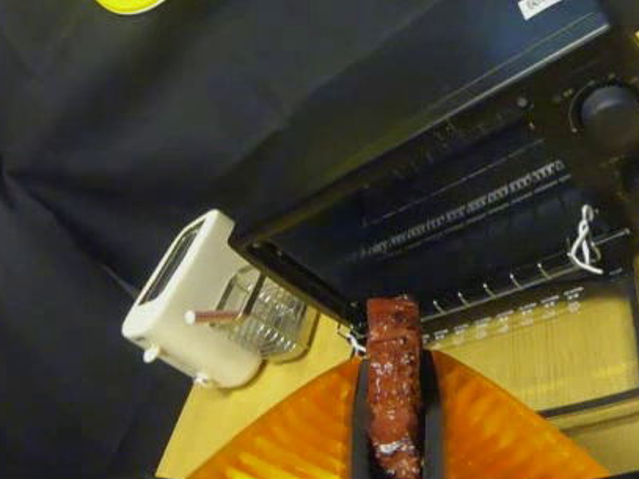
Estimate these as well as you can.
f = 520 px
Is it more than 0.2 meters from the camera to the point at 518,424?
Nope

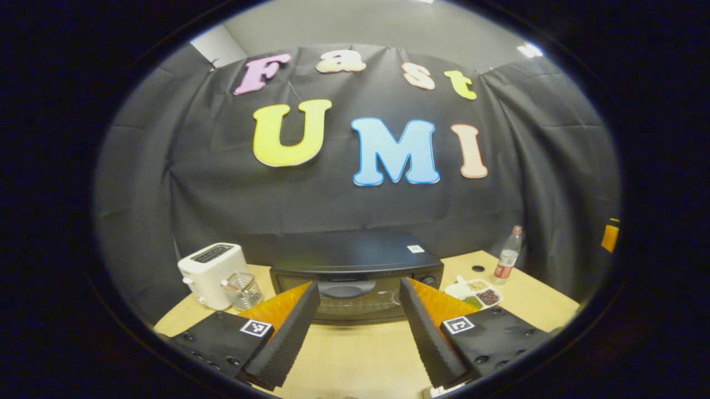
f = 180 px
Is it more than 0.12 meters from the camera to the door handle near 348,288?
Yep

